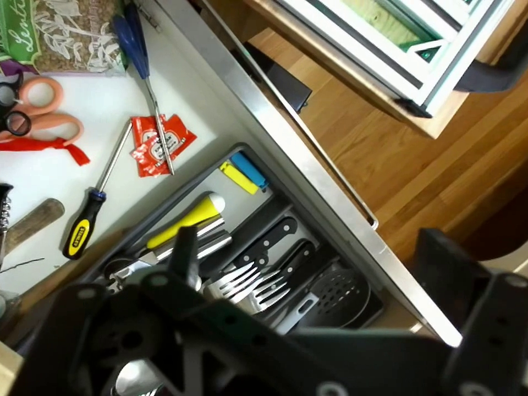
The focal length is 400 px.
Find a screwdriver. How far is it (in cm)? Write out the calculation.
Position in the image: (84, 224)
Edges: (68, 258), (131, 121)
Span in pixels = sqrt((131 - 68)^2 + (258 - 121)^2) = 151 px
True span ≈ 19.0 cm
Distance = focal length * true span / span in pixels = 400 * 19.0 / 151 = 50.3 cm
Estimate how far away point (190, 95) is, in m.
0.504
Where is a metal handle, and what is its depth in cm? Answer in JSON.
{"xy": [487, 77], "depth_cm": 51.7}
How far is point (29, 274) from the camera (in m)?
0.535
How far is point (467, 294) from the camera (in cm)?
12.6
